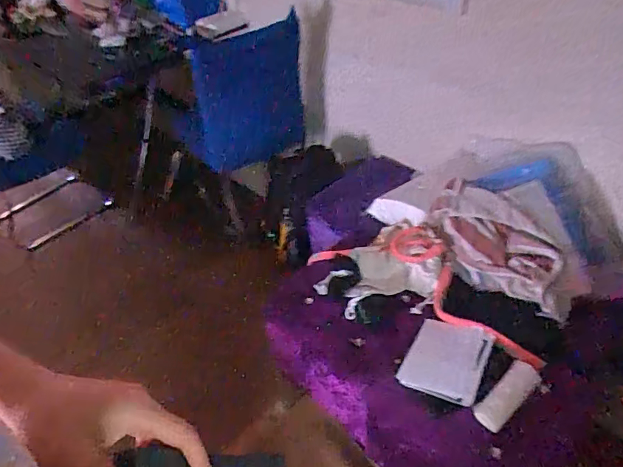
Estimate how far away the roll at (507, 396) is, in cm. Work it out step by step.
Opposite edges: (531, 366), (481, 424)
Actual size ≈ 17.0 cm
Apparent size = sqrt((531 - 481)^2 + (424 - 366)^2) = 77 px
Focal length ≈ 460 px
Distance from the camera = focal length * actual size / apparent size = 460 * 17.0 / 77 = 101.6 cm
